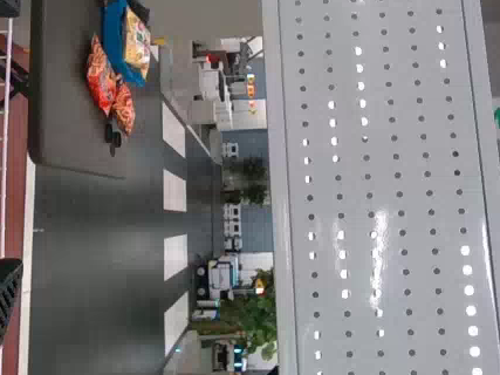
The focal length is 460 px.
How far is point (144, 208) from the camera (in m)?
5.121
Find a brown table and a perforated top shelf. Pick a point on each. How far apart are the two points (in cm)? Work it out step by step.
Brown table: pixel (67, 90), depth ≈ 126.0 cm
Perforated top shelf: pixel (378, 138), depth ≈ 39.3 cm
Offset in the image plane ≈ 54.1 cm
Depth offset = 126.0 - 39.3 = 86.7 cm
Total distance = sqrt(offset in the image plane^2 + depth offset^2) = sqrt(54.1^2 + 86.7^2) = 102.2 cm
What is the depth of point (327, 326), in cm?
37.1
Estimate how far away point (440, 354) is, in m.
0.355
